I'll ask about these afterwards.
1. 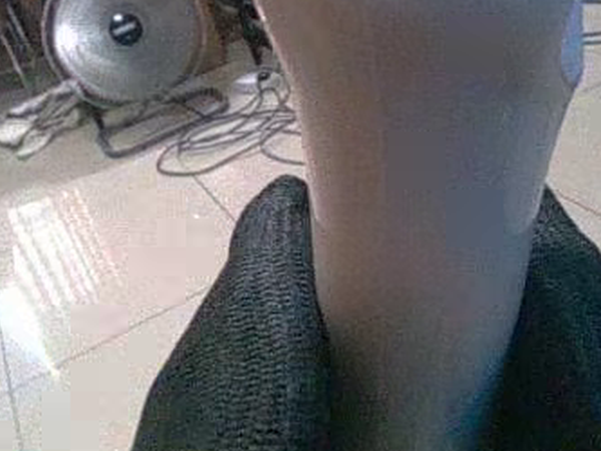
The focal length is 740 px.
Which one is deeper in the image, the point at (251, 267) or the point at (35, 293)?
The point at (35, 293), I'd say.
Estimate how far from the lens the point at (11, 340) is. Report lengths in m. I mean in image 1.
The depth is 1.461 m.
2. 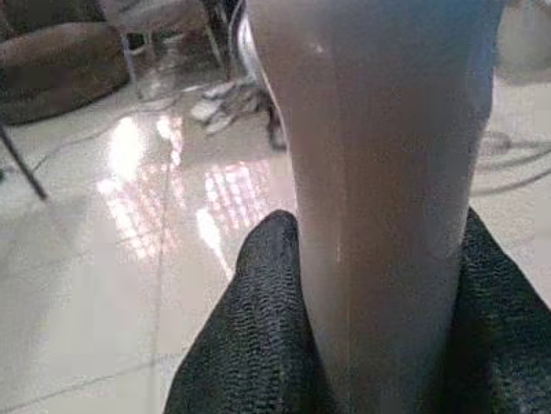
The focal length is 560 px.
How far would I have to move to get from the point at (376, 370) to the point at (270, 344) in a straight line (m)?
~0.014 m
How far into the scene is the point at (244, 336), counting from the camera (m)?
The depth is 0.063 m.
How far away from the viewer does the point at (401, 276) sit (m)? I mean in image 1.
I'd estimate 0.061 m.
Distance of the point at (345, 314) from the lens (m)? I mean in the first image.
The camera is 0.066 m from the point at (345, 314).
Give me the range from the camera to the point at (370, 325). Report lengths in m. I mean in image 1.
Its depth is about 0.065 m.
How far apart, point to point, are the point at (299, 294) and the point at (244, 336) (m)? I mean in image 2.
roughly 0.009 m
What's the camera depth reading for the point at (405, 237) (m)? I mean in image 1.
The point at (405, 237) sits about 0.059 m away.
